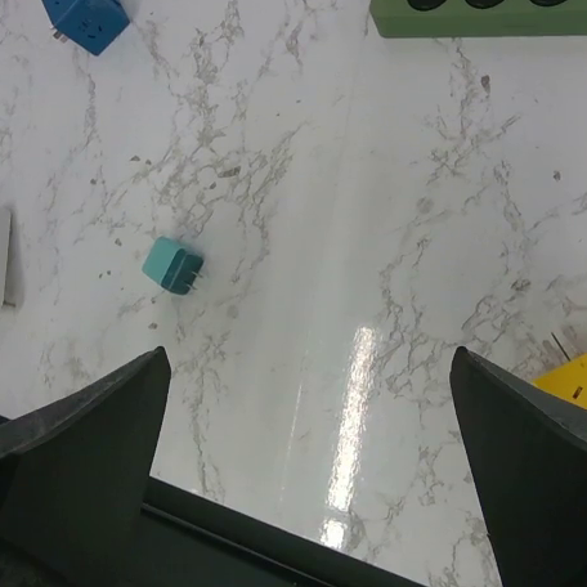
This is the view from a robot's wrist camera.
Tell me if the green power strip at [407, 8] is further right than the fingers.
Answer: yes
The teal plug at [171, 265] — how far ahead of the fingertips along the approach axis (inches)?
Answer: 9.4
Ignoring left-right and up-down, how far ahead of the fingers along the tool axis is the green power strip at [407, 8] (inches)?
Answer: 13.8
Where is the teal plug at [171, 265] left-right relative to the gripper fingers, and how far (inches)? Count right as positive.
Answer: -5.0
